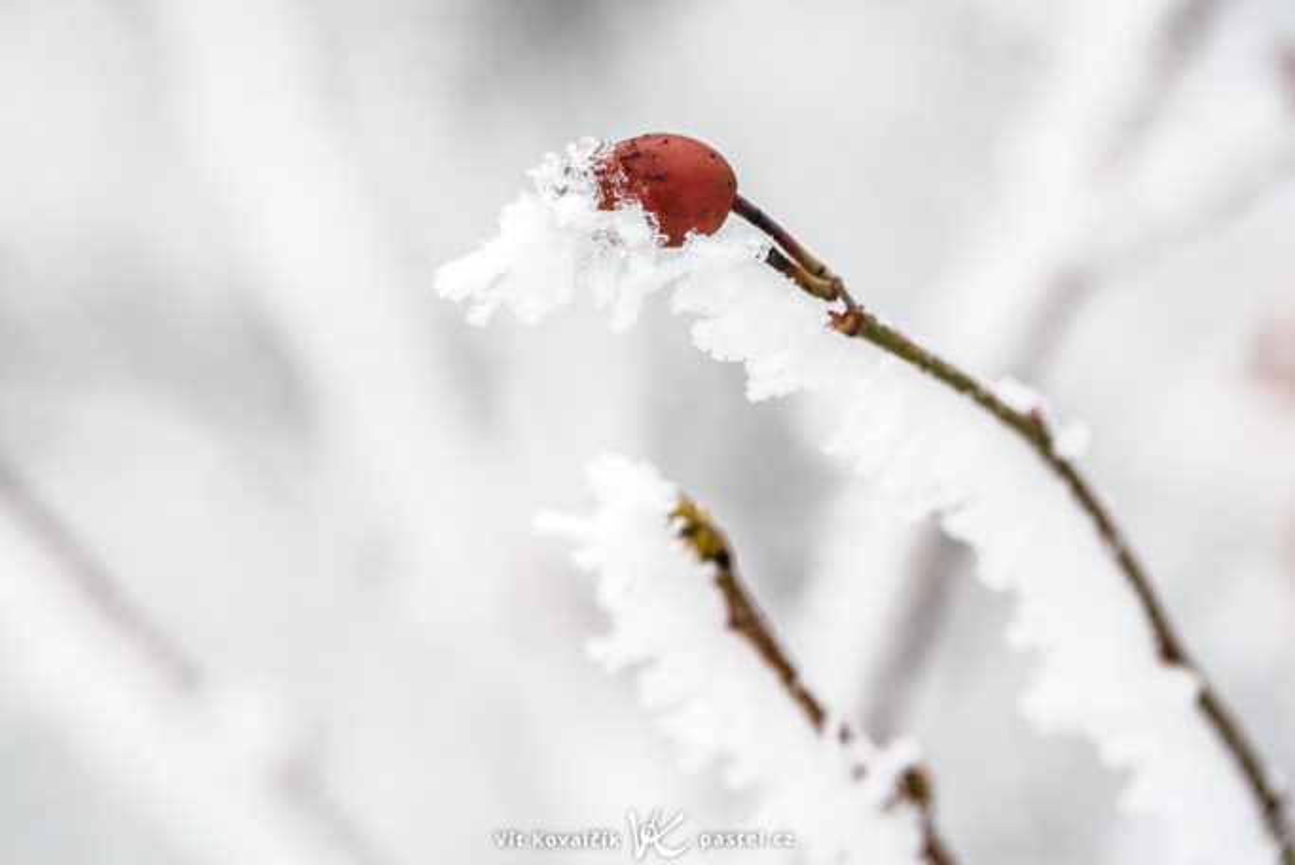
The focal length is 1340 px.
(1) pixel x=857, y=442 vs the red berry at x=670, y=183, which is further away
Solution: Ranking pixel x=857, y=442 and the red berry at x=670, y=183 by depth, the farther comes out as pixel x=857, y=442.
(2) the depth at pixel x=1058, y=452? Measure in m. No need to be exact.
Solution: The camera is separated from pixel x=1058, y=452 by 0.18 m.
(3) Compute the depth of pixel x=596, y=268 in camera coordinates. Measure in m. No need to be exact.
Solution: Pixel x=596, y=268 is at a depth of 0.15 m.
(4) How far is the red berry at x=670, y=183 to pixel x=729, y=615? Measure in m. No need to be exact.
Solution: The distance from the red berry at x=670, y=183 to pixel x=729, y=615 is 0.07 m.
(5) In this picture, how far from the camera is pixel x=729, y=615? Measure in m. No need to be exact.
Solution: The distance between the camera and pixel x=729, y=615 comes out to 0.19 m.
